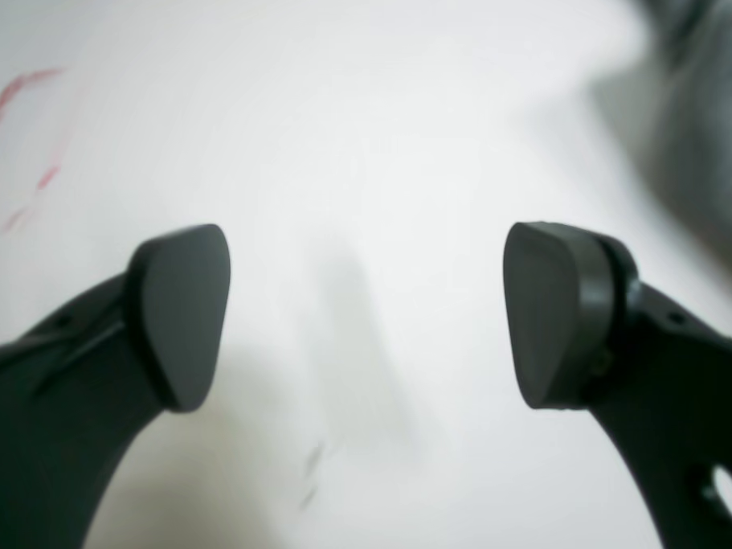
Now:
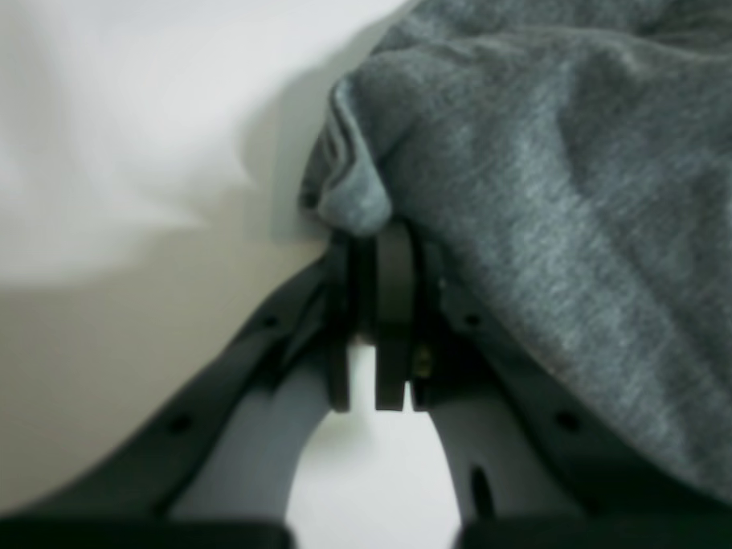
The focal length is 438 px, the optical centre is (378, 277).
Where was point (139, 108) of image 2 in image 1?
[197, 164]
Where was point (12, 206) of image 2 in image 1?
[146, 203]
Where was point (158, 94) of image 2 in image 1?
[205, 158]
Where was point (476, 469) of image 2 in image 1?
on the gripper
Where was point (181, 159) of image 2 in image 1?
[210, 178]
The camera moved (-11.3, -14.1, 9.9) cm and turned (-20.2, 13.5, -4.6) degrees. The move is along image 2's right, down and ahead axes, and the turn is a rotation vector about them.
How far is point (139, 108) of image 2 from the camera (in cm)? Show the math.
Match in image 1: (197, 164)
Lens distortion: small
Corrected for the turn = (197, 164) rotated by (20.2, -13.5, 4.6) degrees = (25, -90)
Disparity in y = -90 − 108 = -198 px
Pixels from centre = -90 − 277 = -367 px
Depth = (focal length × move down − pixels from centre × move ahead) ÷ disparity = (438 × (-14.1) − (-367) × 9.9) ÷ (-198) = (-6175.8 − (-3633.3)) ÷ (-198) = -2542.5 ÷ (-198) = 12.8 cm
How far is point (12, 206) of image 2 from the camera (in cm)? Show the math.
Match in image 1: (146, 203)
Lens distortion: small
Corrected for the turn = (146, 203) rotated by (20.2, -13.5, 4.6) degrees = (-49, -42)
Disparity in y = -42 − 206 = -248 px
Pixels from centre = -42 − 277 = -319 px
Depth = (focal length × move down − pixels from centre × move ahead) ÷ disparity = (438 × (-14.1) − (-319) × 9.9) ÷ (-248) = (-6175.8 − (-3158.1)) ÷ (-248) = -3017.7 ÷ (-248) = 12.2 cm
